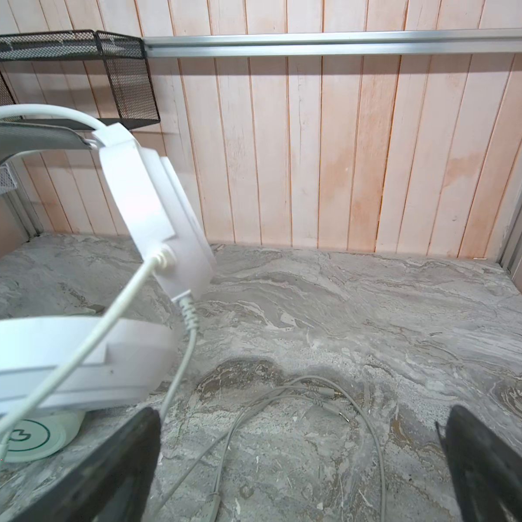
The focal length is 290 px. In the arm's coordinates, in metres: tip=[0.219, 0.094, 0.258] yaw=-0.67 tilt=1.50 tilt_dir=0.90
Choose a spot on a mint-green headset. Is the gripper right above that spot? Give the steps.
Mint-green headset: pixel (34, 434)
Spot straight below the gripper: below the picture
Gap right in the picture ≈ -0.279 m
Gap up in the picture ≈ 0.119 m
Picture right, in the arm's axes = (cos(yaw), sin(yaw)) = (cos(-0.67), sin(-0.67)) = (0.784, -0.621)
Picture up, in the arm's axes = (-sin(yaw), cos(yaw)) = (0.621, 0.784)
Move = gap right × picture right + gap up × picture up = -0.279 × (0.784, -0.621) + 0.119 × (0.621, 0.784) = (-0.145, 0.267) m
Target = tip + move = (0.219, 0.094) + (-0.145, 0.267) = (0.074, 0.361) m
Distance to move = √((-0.145)² + 0.267²) = 0.304 m
Lined up (within 0.02 m)? 0.304 ≥ 0.02, so no
